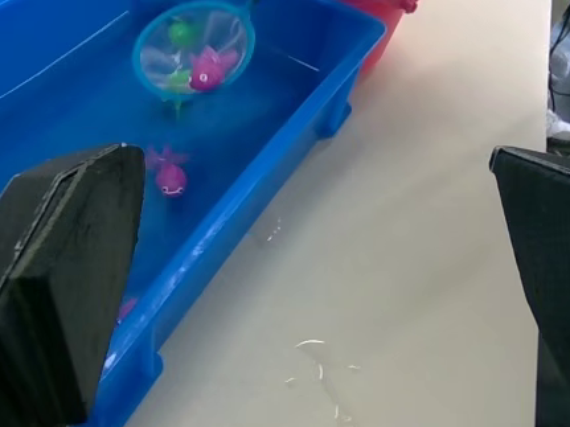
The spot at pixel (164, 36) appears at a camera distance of 30.9 cm.
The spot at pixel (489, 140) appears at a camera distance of 38.3 cm.
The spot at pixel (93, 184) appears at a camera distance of 7.1 cm.
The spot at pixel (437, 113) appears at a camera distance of 39.3 cm.
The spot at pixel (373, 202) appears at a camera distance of 32.2 cm.
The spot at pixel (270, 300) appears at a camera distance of 26.5 cm.
